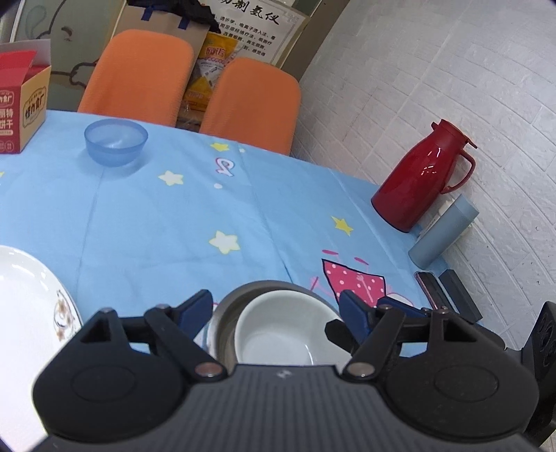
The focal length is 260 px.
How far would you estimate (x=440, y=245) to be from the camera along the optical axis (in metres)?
0.479

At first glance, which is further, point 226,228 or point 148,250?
point 226,228

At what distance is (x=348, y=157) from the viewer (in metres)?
0.912

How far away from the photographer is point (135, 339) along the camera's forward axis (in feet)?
0.271

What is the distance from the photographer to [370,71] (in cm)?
83.1

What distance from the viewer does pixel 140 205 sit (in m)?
0.282

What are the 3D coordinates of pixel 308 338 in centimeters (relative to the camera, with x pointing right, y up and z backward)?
(2.2, -10.7, -24.4)

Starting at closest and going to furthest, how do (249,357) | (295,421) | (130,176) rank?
(295,421) → (249,357) → (130,176)

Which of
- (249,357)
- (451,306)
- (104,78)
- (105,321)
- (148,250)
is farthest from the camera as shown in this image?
(104,78)

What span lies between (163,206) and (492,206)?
2.193 ft

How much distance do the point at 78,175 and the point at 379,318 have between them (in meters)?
0.368

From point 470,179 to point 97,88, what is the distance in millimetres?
1140

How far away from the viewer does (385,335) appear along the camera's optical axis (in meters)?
0.078

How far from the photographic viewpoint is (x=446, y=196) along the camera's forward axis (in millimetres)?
570

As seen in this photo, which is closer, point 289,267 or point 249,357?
point 249,357

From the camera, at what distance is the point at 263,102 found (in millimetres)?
894

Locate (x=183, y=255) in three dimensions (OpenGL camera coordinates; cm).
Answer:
(-11.2, -2.6, -26.5)

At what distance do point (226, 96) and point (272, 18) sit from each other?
625 millimetres

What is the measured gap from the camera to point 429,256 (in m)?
0.496

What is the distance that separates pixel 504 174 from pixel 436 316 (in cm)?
60.5

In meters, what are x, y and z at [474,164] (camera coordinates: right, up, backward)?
(0.431, 0.154, -0.465)

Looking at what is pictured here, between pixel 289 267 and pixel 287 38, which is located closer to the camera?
pixel 289 267

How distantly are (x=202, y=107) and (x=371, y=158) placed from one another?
81.1 centimetres
